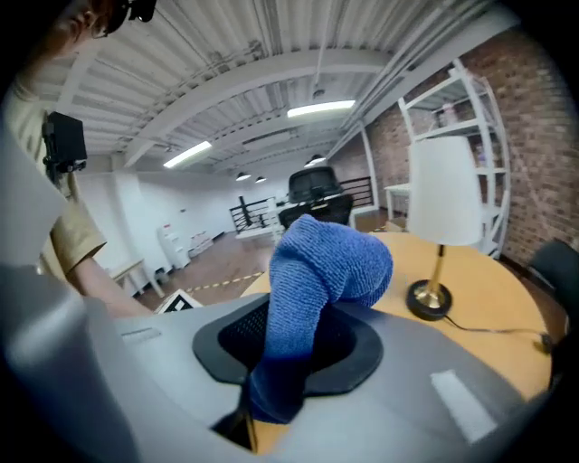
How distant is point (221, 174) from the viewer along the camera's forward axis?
15.366 ft

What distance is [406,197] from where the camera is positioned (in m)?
2.22

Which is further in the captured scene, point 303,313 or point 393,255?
point 393,255

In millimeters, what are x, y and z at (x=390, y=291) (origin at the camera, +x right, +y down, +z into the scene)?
(292, 189, 325)

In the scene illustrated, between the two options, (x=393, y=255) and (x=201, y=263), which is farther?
(x=201, y=263)

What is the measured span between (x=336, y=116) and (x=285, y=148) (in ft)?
6.28

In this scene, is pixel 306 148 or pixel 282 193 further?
pixel 306 148

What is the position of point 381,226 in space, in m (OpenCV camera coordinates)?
(1.783, -0.011, 2.393)

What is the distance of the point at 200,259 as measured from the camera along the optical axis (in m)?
2.82

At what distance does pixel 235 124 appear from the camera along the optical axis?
2.61 metres

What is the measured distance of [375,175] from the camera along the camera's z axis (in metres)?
3.23

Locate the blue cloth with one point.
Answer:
(318, 271)

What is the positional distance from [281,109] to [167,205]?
3503 mm

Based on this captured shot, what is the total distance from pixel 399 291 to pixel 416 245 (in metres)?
0.31

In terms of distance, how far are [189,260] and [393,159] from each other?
5.19m

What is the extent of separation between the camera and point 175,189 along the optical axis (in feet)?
9.53

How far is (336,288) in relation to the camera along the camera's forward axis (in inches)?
2.65

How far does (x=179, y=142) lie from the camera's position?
2328 millimetres
